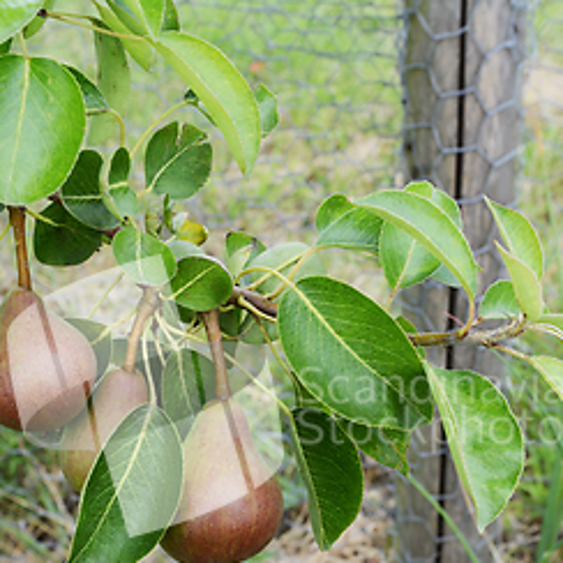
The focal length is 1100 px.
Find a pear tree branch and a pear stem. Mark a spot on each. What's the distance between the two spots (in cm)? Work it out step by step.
Pear tree branch: pixel (416, 340), depth ~ 51.5 cm
Pear stem: pixel (218, 354), depth ~ 48.6 cm
Difference in the image plane ~ 9.1 cm
Depth difference = 51.5 - 48.6 = 2.9 cm
Total distance = sqrt(difference in the image plane**2 + depth difference**2) = sqrt(9.1**2 + 2.9**2) = 9.6 cm
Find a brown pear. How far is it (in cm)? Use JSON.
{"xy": [222, 492], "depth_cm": 46.4}
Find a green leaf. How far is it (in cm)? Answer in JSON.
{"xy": [128, 494], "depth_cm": 44.7}
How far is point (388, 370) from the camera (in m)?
0.471
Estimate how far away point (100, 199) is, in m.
0.517
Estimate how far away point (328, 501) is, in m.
0.513
